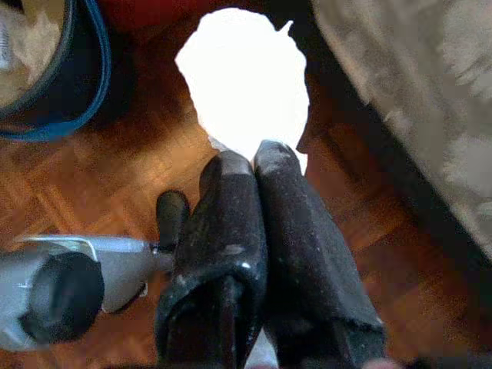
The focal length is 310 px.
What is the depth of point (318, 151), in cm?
66.0
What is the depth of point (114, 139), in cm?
65.7
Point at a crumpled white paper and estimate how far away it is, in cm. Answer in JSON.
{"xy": [245, 81], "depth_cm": 10.1}
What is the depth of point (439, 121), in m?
0.377
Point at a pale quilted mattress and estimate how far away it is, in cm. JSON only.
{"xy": [430, 115], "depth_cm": 38.3}
